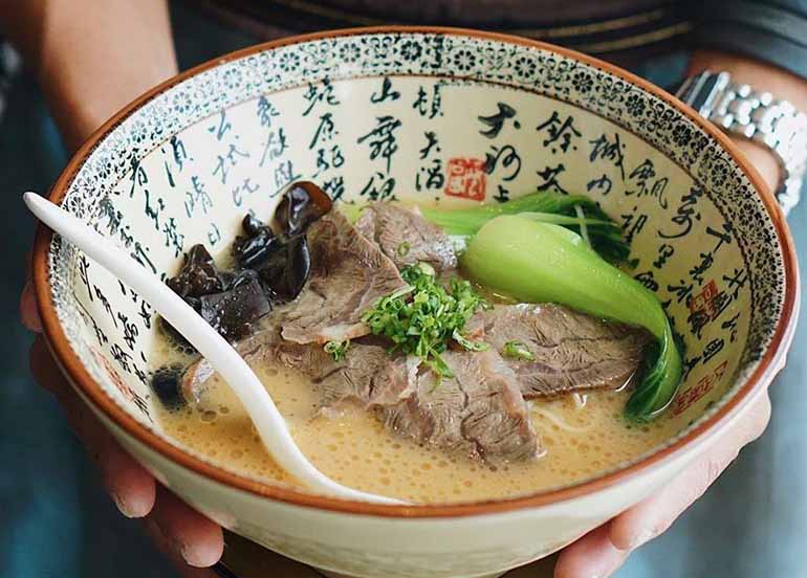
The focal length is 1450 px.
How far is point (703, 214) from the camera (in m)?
0.46
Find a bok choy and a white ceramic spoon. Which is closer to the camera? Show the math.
Bok choy: at (568, 283), depth ≈ 45.8 cm
White ceramic spoon: at (202, 343), depth ≈ 41.1 cm
Depths: 41.1 < 45.8
Answer: white ceramic spoon
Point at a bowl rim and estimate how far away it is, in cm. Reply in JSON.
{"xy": [363, 507], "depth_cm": 34.1}
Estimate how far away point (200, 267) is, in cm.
46.3
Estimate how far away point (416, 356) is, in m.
0.43
